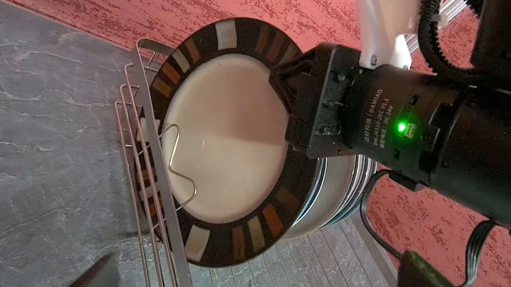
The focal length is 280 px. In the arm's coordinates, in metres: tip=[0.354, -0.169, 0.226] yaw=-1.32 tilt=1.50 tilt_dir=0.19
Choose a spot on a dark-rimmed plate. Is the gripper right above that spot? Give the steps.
Dark-rimmed plate: at (229, 137)
Where the gripper would land: below the image
Gap right in the image ≈ 0.032 m
Gap up in the image ≈ 0.172 m
Image right, in the arm's axes = (cos(yaw), sin(yaw)) = (cos(-1.32), sin(-1.32)) = (0.248, -0.969)
Image up, in the arm's axes = (-sin(yaw), cos(yaw)) = (0.969, 0.248)
Move = gap right · image right + gap up · image up = 0.032 · (0.248, -0.969) + 0.172 · (0.969, 0.248) = (0.175, 0.012) m
New position = tip + move = (0.354, -0.169) + (0.175, 0.012) = (0.529, -0.157) m
Length of the move = √(0.175² + 0.012²) = 0.175 m
Lined up (within 0.02 m)? 0.175 ≥ 0.02, so no
